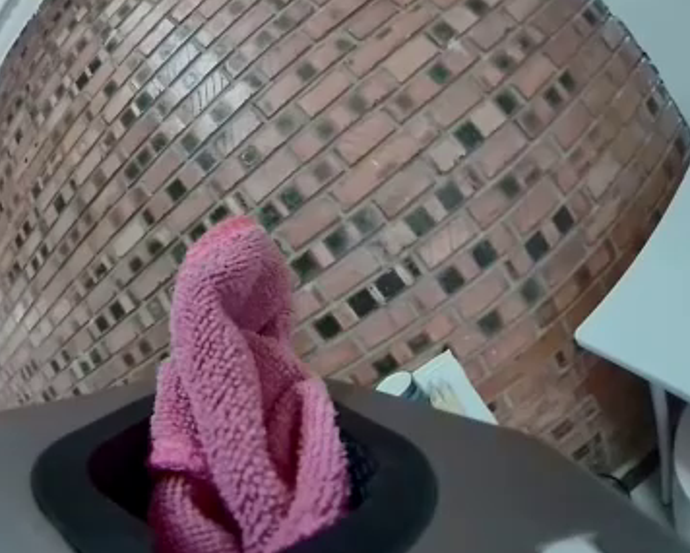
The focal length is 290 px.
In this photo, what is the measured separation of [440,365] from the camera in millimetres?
593

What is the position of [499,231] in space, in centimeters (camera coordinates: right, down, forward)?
(30.1, -7.7, 57.6)

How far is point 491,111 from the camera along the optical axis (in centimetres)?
53.5

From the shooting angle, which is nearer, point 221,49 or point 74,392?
point 221,49

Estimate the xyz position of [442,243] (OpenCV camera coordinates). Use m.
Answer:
(0.188, -0.059, 0.579)

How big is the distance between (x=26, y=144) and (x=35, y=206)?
0.241m

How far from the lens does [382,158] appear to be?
0.550 meters

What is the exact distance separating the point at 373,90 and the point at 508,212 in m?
0.352

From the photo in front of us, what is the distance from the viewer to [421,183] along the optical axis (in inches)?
22.02

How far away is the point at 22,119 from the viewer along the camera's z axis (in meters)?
0.501

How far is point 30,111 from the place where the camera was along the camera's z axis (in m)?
0.498

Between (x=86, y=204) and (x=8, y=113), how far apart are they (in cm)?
64.4

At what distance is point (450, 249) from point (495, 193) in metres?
0.139

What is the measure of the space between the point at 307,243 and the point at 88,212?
0.605 meters

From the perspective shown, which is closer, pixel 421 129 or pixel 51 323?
pixel 421 129

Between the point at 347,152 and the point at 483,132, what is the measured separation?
0.271 metres

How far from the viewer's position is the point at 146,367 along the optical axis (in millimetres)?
640

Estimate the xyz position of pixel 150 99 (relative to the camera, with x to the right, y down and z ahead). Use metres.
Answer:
(-0.446, -0.426, 0.515)

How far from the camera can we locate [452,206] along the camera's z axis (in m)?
0.567

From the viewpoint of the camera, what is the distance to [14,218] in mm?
567

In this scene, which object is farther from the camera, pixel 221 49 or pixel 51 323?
pixel 51 323
